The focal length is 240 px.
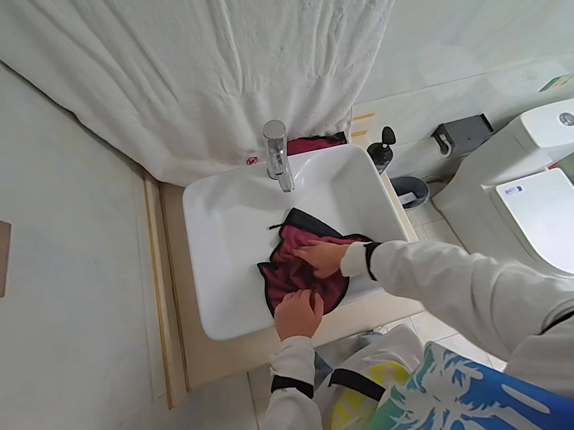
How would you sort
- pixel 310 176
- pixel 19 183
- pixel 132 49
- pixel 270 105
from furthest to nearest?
pixel 310 176 > pixel 270 105 > pixel 132 49 > pixel 19 183

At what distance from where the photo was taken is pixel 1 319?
0.256 meters

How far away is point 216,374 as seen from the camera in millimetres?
603

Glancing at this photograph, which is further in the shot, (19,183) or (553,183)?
(553,183)

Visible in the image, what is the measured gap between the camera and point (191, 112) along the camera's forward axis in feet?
1.712

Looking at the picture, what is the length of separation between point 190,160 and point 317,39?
425mm

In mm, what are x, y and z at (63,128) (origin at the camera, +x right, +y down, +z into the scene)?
(-384, -149, 418)

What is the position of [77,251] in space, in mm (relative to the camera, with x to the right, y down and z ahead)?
(-325, 57, 378)

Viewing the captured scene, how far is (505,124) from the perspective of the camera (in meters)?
0.960

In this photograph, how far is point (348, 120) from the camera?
0.715m

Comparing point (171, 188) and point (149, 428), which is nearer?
point (149, 428)

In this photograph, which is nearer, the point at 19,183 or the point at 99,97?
the point at 19,183

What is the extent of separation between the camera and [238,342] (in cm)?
67.0

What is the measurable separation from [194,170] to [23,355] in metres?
0.508

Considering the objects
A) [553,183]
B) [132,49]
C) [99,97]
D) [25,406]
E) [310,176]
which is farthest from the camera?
[553,183]

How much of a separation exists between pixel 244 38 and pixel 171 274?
1.839 feet

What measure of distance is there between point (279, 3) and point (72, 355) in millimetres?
579

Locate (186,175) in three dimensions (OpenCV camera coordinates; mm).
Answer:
(-285, -111, 689)

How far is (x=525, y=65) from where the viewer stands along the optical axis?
94.0 centimetres

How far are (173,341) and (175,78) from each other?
555 mm

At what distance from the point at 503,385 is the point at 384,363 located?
25.3cm

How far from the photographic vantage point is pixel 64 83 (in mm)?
387

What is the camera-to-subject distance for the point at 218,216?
60.8 cm
